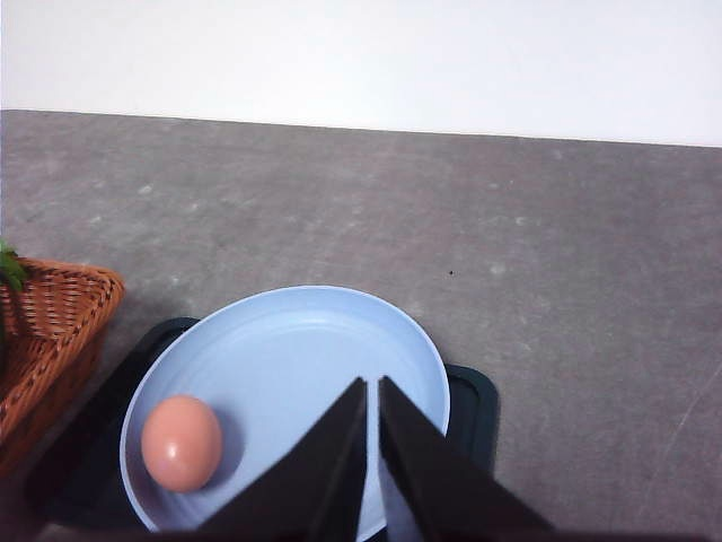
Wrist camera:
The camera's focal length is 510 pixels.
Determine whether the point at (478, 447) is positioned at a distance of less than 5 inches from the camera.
No.
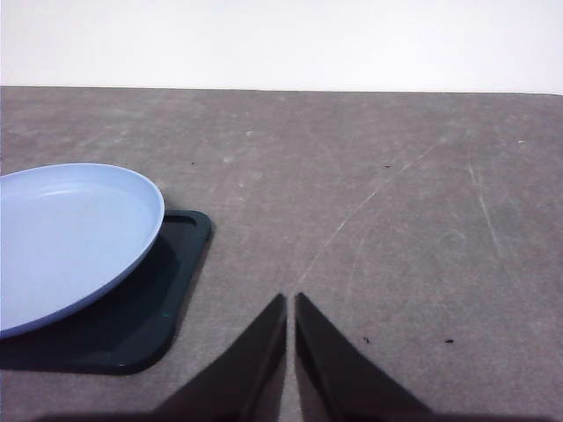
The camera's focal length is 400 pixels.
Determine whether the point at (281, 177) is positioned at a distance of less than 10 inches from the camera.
No.
